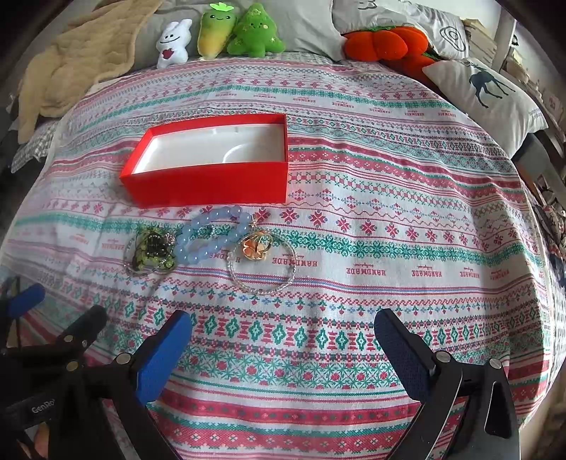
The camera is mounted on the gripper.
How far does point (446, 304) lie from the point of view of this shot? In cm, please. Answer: About 17.5cm
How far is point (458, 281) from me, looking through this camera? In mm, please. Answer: About 184mm
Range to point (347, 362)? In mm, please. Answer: About 153mm
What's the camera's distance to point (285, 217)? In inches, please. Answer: About 8.5in
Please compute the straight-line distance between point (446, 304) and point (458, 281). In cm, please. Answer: About 3.5cm
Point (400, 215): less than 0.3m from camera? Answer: Yes
